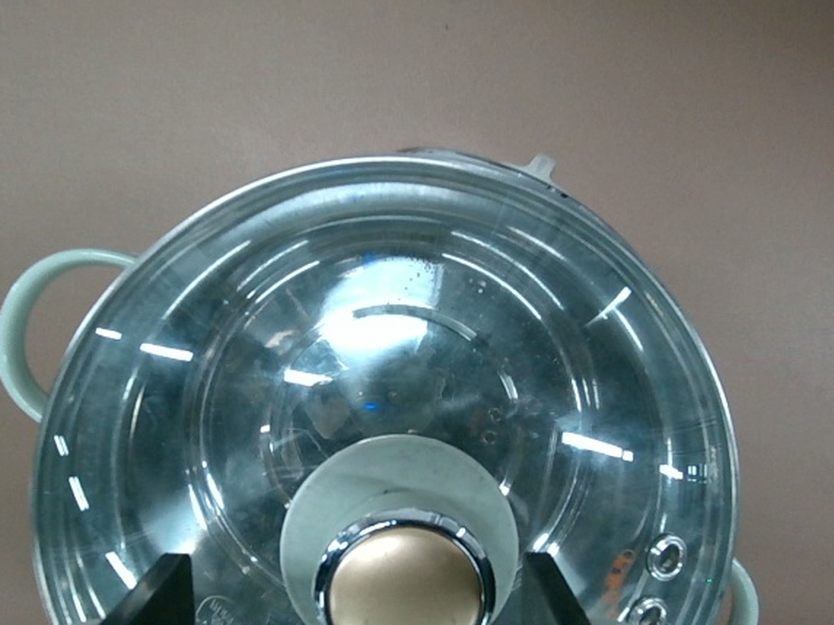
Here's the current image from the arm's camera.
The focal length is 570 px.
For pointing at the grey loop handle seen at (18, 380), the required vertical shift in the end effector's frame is up.
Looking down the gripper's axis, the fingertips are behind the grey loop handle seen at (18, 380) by 5cm.
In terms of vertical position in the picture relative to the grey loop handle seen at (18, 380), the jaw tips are further down.
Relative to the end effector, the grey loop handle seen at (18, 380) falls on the left.
